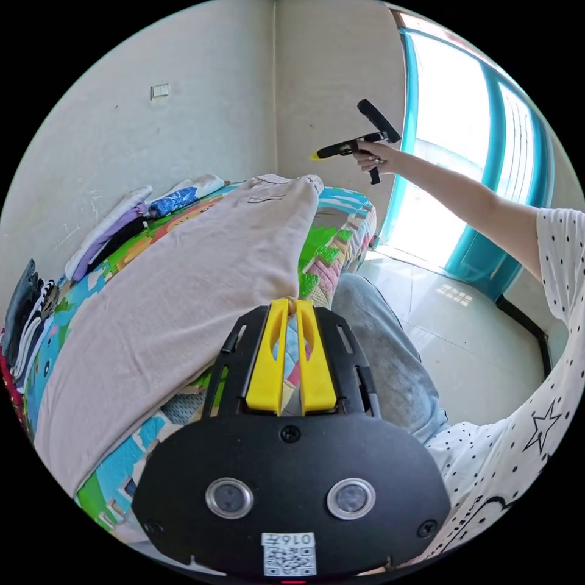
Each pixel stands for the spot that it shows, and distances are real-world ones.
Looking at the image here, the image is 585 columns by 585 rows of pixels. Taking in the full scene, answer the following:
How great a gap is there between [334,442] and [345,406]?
0.017 metres

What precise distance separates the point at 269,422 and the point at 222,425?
17mm

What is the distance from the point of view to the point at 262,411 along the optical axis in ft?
0.197

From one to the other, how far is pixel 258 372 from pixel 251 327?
2.9 centimetres

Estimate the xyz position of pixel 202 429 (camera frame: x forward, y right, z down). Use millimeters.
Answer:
(44, -32, 45)

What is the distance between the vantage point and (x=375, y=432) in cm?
4.4

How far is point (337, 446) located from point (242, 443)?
0.030m

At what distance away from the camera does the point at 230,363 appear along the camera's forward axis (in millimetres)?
74

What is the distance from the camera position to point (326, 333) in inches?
3.59

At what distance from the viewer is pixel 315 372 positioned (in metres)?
0.072

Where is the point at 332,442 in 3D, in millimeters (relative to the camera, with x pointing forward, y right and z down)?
(43, 12, 46)

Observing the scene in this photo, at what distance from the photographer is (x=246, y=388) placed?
65mm

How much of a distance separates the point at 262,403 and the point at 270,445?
0.020m

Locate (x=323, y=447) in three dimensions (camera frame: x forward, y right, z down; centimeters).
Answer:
(4.1, 0.9, 4.6)

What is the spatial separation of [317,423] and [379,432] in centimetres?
2.2

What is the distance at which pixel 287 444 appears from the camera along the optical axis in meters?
0.043

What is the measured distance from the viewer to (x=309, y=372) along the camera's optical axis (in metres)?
0.073

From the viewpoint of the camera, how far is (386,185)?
115.9 centimetres
